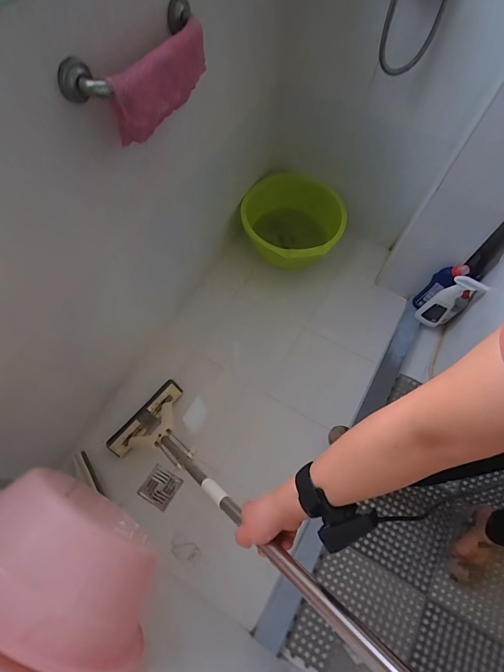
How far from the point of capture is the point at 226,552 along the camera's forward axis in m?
1.034

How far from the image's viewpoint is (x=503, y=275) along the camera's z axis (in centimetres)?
100.1

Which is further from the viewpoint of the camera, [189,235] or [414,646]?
[189,235]

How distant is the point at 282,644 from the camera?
0.914 metres

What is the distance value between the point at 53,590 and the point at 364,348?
4.767 feet

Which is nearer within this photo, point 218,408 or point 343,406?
point 343,406

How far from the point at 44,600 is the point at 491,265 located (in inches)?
57.28

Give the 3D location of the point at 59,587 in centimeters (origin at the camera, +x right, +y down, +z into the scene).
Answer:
(-24.0, 31.2, 41.7)

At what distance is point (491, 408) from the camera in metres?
0.256

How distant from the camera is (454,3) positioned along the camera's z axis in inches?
28.70

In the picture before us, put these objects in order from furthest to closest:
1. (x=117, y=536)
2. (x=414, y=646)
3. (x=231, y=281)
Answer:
(x=231, y=281)
(x=414, y=646)
(x=117, y=536)

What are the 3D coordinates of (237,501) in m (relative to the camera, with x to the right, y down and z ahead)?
(-0.047, 0.527, 1.072)

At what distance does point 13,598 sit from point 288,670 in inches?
32.84

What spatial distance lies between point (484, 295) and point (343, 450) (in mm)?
969

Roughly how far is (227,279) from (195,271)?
6.15 inches

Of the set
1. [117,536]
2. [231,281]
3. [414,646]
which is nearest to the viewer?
[117,536]

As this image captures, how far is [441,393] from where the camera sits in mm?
295

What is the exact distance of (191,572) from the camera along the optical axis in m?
0.975

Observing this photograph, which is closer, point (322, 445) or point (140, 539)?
point (140, 539)

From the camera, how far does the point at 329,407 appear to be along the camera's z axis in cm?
120.4

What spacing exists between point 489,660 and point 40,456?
4.581 feet

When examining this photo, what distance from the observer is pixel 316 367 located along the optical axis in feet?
3.968

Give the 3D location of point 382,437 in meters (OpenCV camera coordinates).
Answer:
(0.127, 0.098, 0.325)
